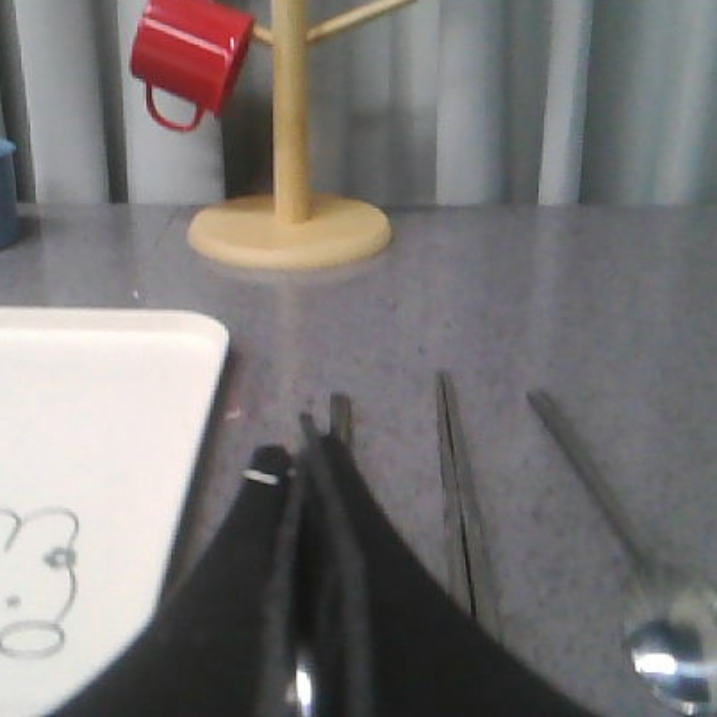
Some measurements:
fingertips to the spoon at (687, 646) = 20.8 cm
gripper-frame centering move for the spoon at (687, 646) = right: 11.7 cm, then down: 12.9 cm
